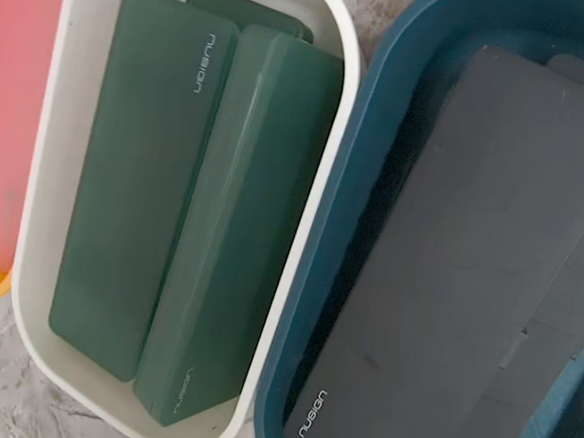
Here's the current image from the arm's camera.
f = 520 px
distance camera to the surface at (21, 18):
12.5 inches
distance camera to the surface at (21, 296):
12.3 inches
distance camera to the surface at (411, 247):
8.9 inches
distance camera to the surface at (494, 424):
9.7 inches
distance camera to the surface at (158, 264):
11.0 inches
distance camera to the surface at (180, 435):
11.3 inches
